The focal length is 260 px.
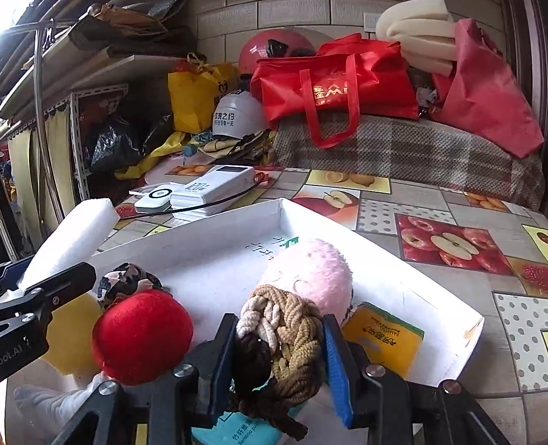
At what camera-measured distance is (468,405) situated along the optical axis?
0.153 ft

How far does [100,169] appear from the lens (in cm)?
78.4

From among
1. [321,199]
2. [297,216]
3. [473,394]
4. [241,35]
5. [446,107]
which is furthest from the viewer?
[241,35]

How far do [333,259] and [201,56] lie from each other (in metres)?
1.004

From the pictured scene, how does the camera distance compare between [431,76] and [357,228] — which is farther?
[431,76]

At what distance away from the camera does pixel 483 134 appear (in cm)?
41.8

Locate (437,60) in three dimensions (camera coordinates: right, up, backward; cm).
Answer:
(39.9, 42.3, -47.3)

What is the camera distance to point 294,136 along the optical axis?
1.974 ft

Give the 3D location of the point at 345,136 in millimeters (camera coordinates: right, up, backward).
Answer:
(148, 185, -524)

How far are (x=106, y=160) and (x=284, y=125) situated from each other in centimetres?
61.7

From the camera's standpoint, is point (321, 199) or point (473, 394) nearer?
point (473, 394)

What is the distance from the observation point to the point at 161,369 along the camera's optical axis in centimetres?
11.0

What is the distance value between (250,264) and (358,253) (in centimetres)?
9.6

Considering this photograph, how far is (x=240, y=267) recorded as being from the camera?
0.763 ft

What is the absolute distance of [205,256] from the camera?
0.247 meters

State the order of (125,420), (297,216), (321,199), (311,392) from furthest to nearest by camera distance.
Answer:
(321,199) > (297,216) > (311,392) > (125,420)

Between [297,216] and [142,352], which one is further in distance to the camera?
[297,216]

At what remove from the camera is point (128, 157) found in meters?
0.768

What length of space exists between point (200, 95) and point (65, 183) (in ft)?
1.895

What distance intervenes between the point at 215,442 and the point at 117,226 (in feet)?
1.106

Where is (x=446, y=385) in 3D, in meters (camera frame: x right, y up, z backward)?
(0.055, -0.050, -0.058)

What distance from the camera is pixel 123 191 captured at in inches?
37.91

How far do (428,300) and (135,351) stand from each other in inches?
7.12
